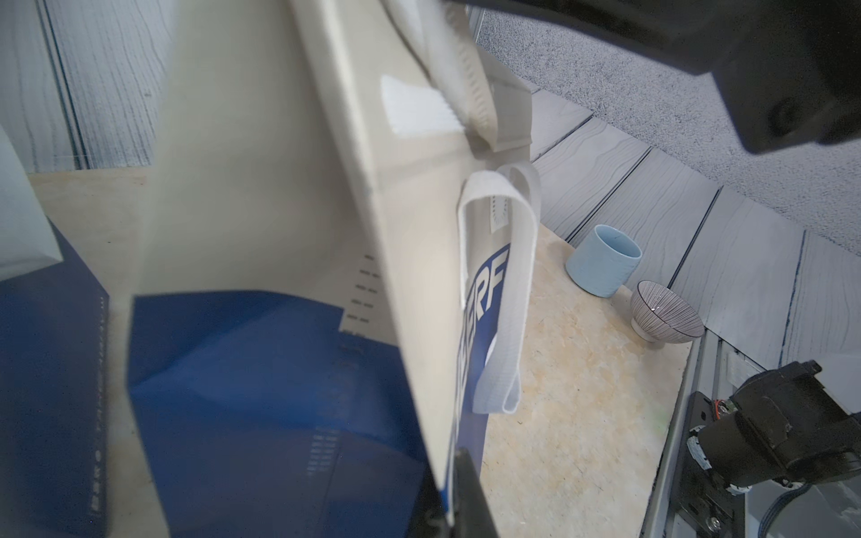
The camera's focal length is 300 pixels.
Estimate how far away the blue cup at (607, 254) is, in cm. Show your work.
Physical span ~ 12.5 cm
Opposite edges: (582, 289), (624, 233)
Apparent span = sqrt((624 - 582)**2 + (289 - 233)**2) = 70 px
Distance = focal length * physical span / apparent span = 300 * 12.5 / 70 = 53.6 cm
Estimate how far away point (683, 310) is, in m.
0.51
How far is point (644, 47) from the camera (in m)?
0.07
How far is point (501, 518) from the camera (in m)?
0.26
